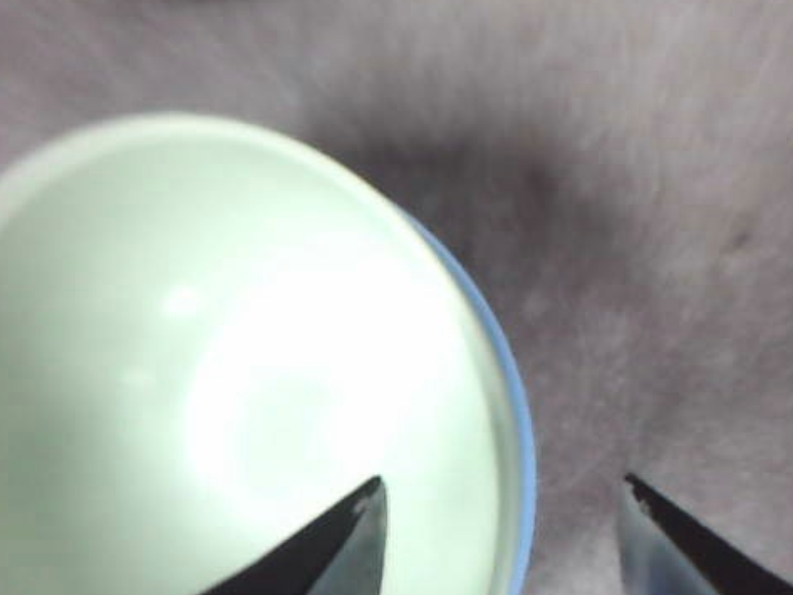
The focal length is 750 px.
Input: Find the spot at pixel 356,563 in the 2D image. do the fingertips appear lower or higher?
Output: Higher
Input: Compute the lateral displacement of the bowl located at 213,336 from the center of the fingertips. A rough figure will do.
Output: Left by 8 centimeters
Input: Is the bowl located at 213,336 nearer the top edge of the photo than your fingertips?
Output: Yes
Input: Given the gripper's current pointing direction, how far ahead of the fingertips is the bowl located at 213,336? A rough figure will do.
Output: 7 centimeters
